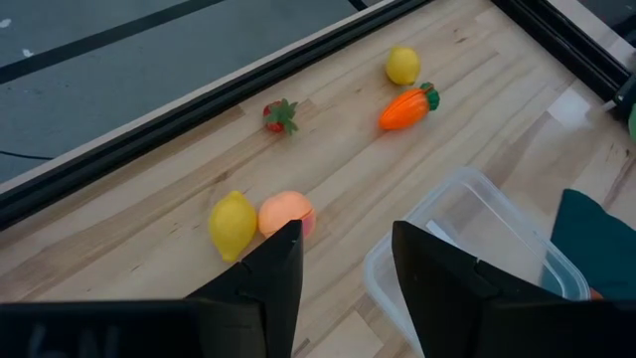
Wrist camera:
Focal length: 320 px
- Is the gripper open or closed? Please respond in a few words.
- The gripper is open.
- distance camera the surface at column 145, row 182
Use m. A rough figure will do. Format: JSON
- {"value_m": 0.31}
- Could you check which is nearer to the camera, the surface at column 509, row 167 or the strawberry at pixel column 280, row 114? Format: JSON
- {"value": "strawberry at pixel column 280, row 114"}
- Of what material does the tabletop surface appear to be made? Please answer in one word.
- Wood
- Need depth of the orange carrot at pixel column 407, row 106 from the camera. Use m. A rough figure will do. Format: JSON
- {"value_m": 0.38}
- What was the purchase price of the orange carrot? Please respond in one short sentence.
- The price of the carrot cannot be determined from the photo.
